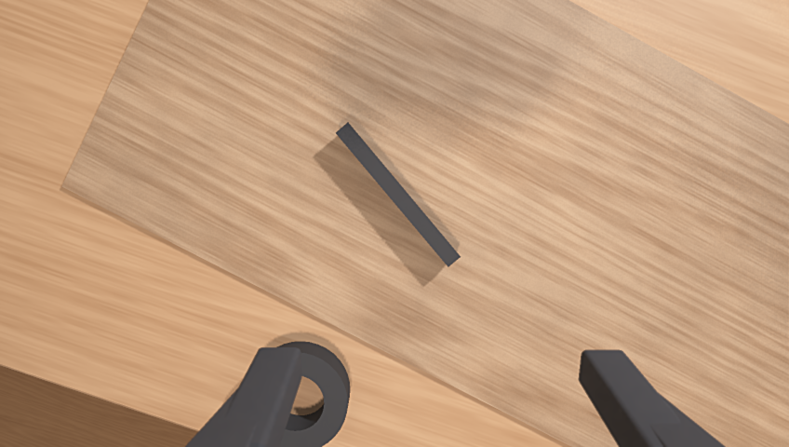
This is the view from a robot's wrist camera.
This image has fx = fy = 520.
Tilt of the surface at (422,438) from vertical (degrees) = 90
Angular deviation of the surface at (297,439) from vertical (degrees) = 90
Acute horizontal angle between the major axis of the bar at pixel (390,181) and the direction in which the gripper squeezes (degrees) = 50
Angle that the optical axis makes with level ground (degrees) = 85
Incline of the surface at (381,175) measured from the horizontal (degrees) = 0
